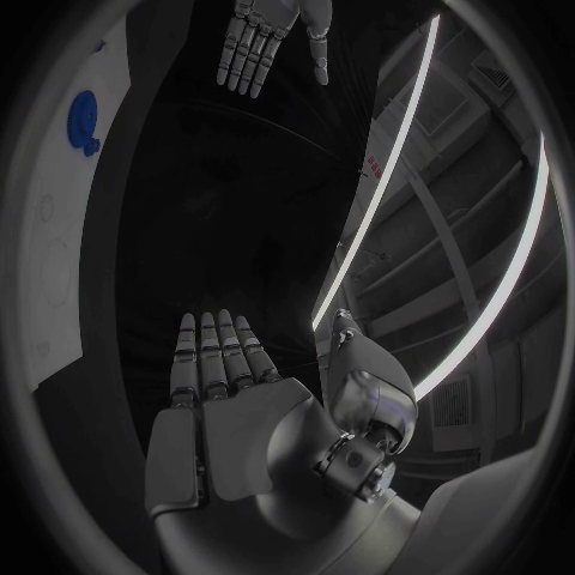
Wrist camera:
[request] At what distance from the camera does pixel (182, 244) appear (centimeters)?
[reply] 63.8 cm from the camera.
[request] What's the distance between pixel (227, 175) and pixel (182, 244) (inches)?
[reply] That's roughly 12.7 in.
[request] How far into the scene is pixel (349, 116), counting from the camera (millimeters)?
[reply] 815 mm, roughly.
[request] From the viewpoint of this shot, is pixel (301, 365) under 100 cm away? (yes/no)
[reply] No.
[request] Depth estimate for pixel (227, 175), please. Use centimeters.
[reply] Pixel (227, 175) sits about 64.4 cm away.
